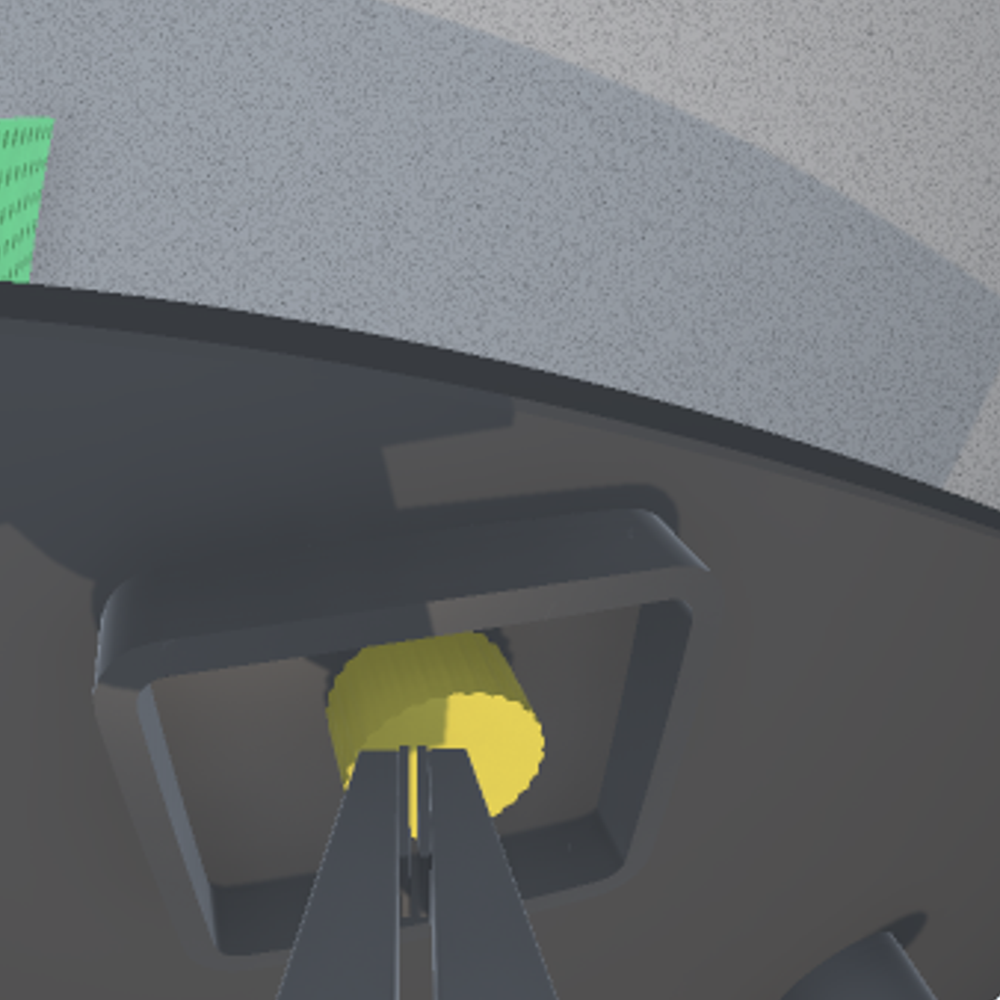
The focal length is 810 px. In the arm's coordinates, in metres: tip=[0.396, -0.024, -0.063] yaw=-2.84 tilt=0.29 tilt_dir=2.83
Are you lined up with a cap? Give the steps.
Cap: at (439, 711)
Where the gripper would land: (400, 739)
Offset right in the picture: about 0.007 m
Offset up in the picture: about 0.005 m
Picture right, in the arm's axes = (cos(yaw), sin(yaw)) = (cos(-2.84), sin(-2.84)) = (-0.955, -0.297)
Picture up, in the arm's axes = (-sin(yaw), cos(yaw)) = (0.297, -0.955)
Move = offset right * picture right + offset up * picture up = 0.007 * (-0.955, -0.297) + 0.005 * (0.297, -0.955) = (-0.005, -0.007) m
New position = tip + move = (0.396, -0.024) + (-0.005, -0.007) = (0.391, -0.031) m
Distance to move = sqrt((-0.005)^2 + (-0.007)^2) = 0.009 m
Lined up (within 0.02 m)? 0.009 < 0.02, so yes
